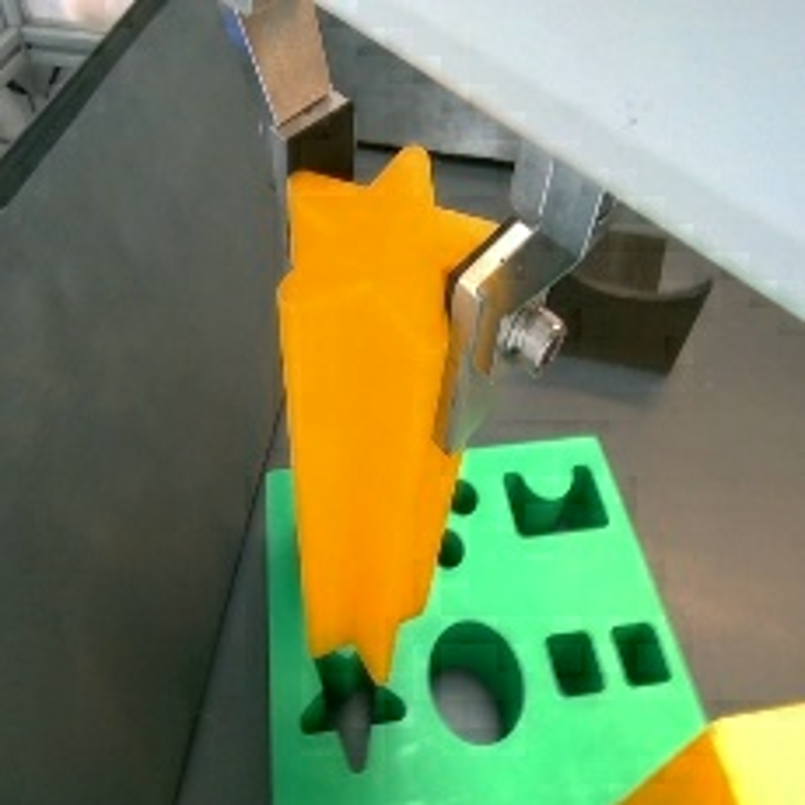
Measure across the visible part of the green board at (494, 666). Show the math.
Actual span: about 23.0 cm
Opposite edges: (271, 666), (684, 666)
Span in pixels = 684 - 271 = 413 px
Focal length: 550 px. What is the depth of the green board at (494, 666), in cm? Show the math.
Depth = focal length * actual span / span in pixels = 550 * 23.0 / 413 = 30.6 cm
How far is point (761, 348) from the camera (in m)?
0.498
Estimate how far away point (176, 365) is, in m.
0.378
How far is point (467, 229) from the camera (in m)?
0.126
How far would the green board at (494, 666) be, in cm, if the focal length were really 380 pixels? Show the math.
Depth = focal length * actual span / span in pixels = 380 * 23.0 / 413 = 21.2 cm
